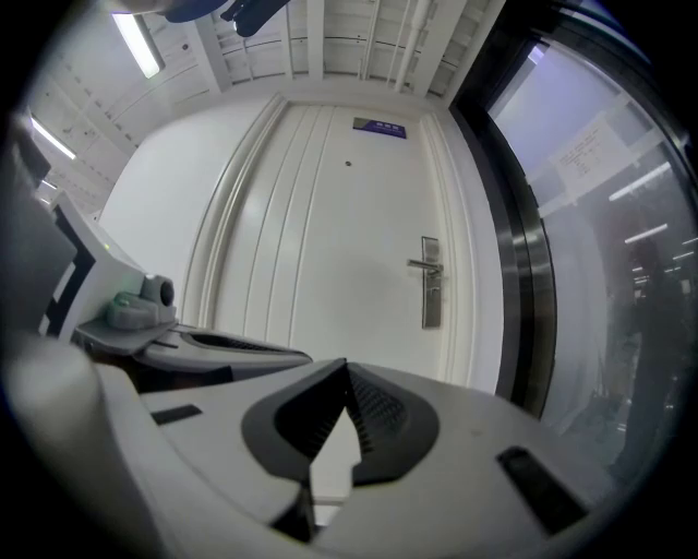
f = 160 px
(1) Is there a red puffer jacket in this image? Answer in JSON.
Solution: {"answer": false}
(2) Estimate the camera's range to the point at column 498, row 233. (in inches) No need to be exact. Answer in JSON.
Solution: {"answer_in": 22}
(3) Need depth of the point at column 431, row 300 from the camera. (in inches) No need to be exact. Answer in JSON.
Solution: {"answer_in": 20}
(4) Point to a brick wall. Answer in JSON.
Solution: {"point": null}
